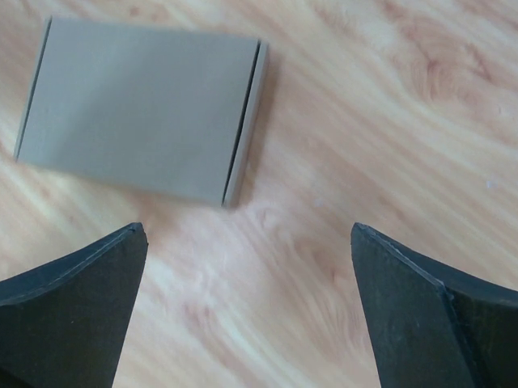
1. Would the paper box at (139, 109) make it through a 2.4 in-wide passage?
no
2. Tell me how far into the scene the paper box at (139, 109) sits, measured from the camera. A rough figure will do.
roughly 0.28 m
